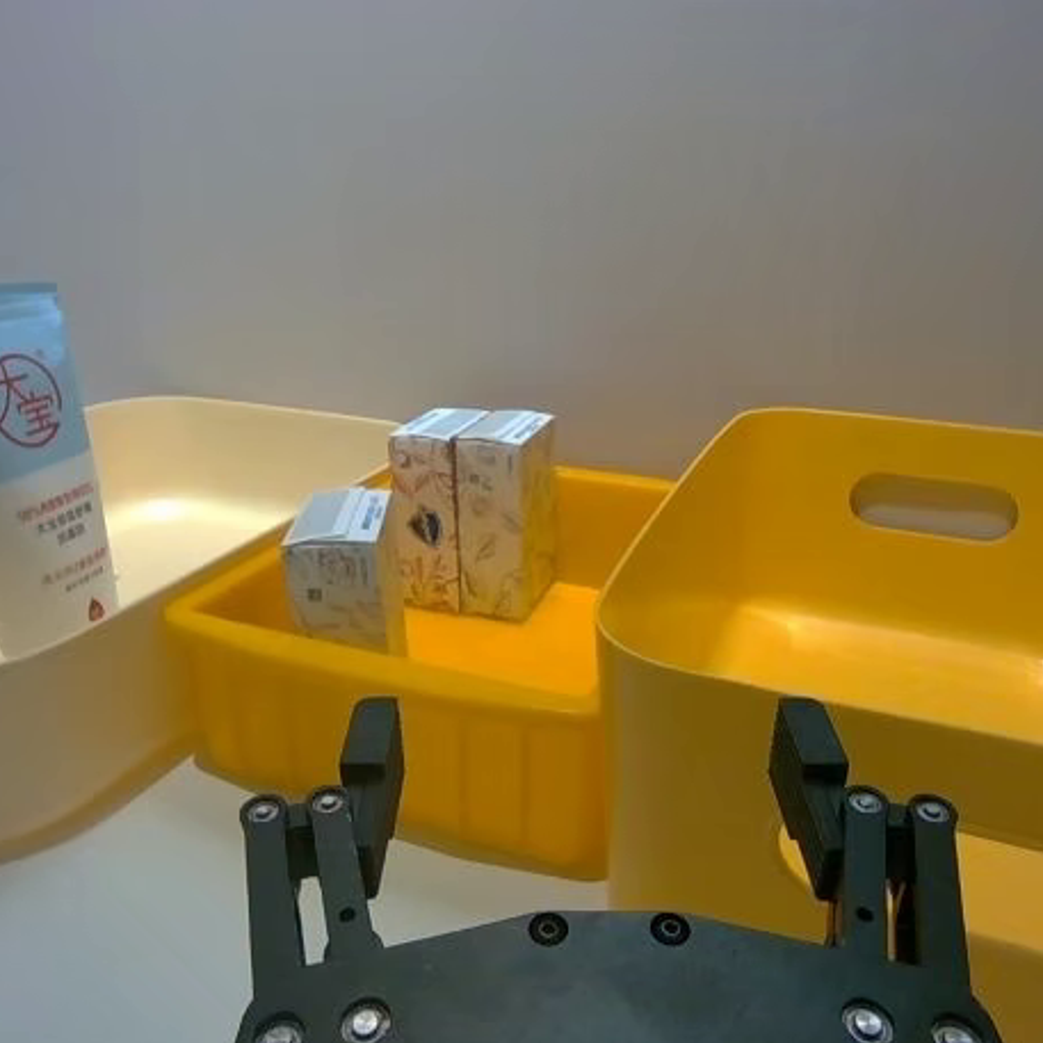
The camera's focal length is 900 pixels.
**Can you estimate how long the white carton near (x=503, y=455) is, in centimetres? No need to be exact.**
11 cm

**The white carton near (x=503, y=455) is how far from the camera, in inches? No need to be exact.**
17 in

